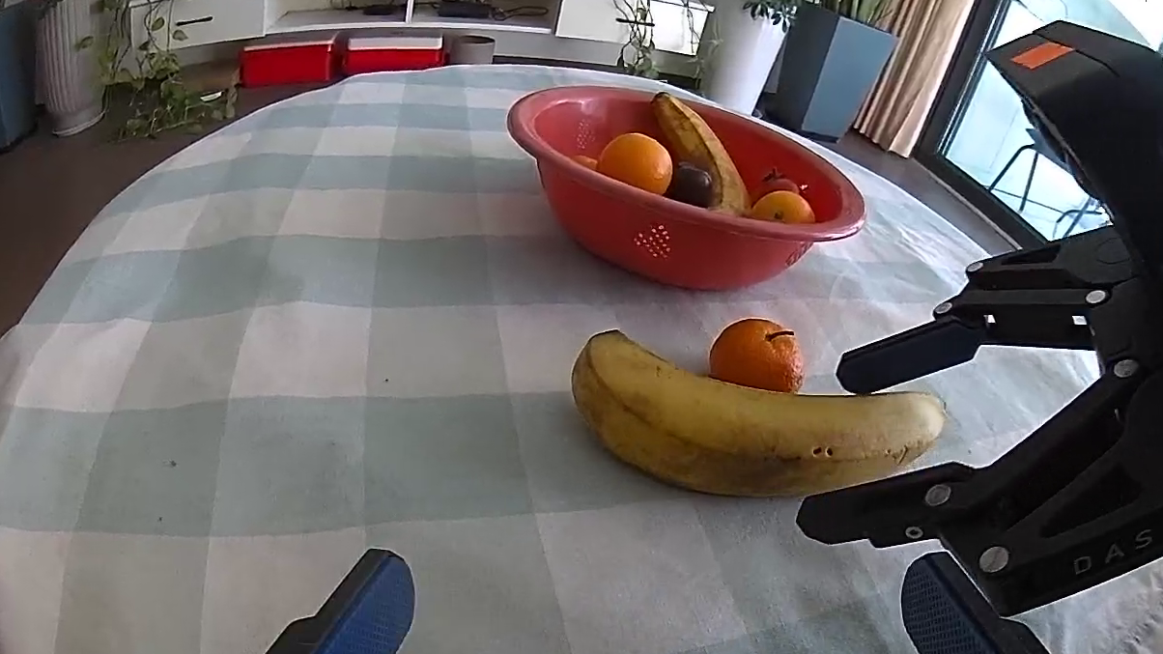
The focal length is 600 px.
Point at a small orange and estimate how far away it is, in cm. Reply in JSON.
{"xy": [751, 355], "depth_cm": 22.9}
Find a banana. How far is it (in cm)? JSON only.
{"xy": [698, 433], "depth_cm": 18.9}
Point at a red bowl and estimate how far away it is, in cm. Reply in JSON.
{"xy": [666, 241], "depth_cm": 25.5}
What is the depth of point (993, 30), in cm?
205.1
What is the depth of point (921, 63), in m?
2.140
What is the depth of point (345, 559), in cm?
15.3
